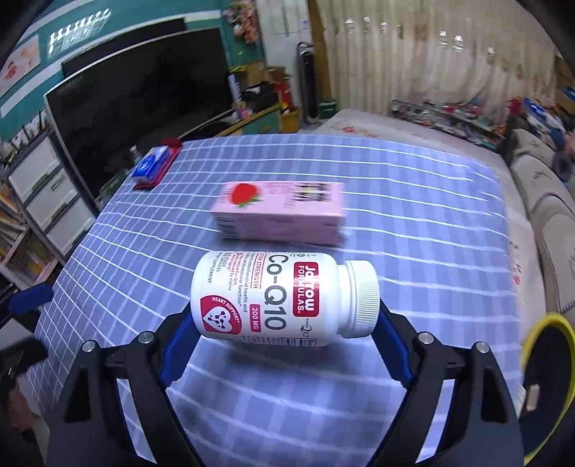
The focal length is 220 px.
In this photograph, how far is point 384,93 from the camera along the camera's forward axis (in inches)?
76.19

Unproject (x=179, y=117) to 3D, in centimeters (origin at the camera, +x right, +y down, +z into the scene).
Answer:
(-80.2, -88.9, 135.6)

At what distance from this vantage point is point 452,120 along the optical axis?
1487 mm

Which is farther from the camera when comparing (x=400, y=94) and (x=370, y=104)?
(x=370, y=104)

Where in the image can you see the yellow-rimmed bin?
(550, 377)

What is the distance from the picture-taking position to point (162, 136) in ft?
4.31

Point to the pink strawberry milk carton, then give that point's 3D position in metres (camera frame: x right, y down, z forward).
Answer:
[280,212], at (-0.004, -0.019, 0.182)

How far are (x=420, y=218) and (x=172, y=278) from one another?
0.26 meters

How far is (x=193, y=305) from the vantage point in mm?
88

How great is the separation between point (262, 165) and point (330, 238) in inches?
6.61

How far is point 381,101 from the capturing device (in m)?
2.01

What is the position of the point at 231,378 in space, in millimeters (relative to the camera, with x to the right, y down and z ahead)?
(-38, 102, 130)

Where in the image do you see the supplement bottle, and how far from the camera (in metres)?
[284,296], 0.086 metres

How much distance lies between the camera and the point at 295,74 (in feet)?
6.08

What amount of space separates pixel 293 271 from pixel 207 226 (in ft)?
0.57

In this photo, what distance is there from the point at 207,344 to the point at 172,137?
1676 millimetres

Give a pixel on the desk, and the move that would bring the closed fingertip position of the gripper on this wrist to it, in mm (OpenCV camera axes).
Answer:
[413, 230], offset (127, -42, 65)

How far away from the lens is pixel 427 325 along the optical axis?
133 millimetres

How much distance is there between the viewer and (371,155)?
26.4 centimetres

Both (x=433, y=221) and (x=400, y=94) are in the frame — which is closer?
(x=433, y=221)

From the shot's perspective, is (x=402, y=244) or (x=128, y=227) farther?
(x=128, y=227)
